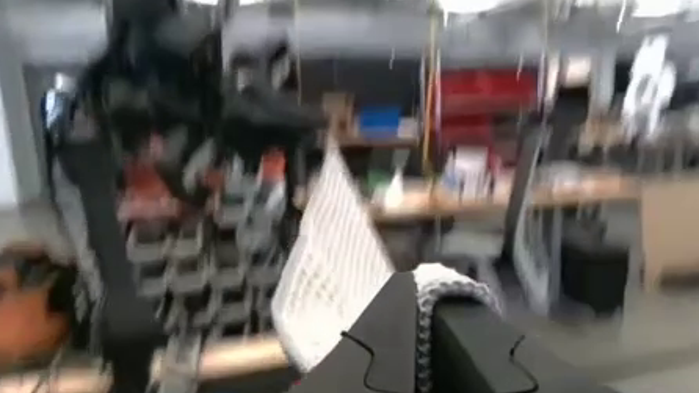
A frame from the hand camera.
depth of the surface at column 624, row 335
8.7 feet
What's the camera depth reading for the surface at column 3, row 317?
8.2 feet
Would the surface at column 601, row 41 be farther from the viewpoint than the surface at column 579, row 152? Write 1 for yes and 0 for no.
1
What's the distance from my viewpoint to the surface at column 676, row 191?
10.2 feet
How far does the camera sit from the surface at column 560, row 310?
9.6 feet
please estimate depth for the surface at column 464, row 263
6.5 feet
